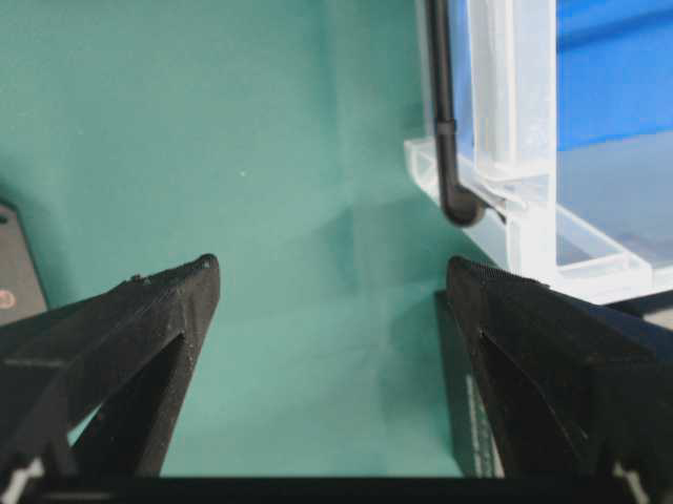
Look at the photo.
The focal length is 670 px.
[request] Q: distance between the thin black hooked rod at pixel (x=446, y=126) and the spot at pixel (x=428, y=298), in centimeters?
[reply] Close to 15.9 cm.
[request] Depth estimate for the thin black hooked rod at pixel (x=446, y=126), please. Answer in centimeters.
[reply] Close to 29.5 cm.
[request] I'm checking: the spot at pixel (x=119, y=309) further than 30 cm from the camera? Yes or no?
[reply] no
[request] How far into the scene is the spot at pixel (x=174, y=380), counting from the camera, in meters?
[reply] Roughly 0.138 m from the viewpoint.
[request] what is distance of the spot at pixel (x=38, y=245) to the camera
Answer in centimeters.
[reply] That's 36.6 cm.
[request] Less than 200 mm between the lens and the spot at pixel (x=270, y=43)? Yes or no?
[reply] no
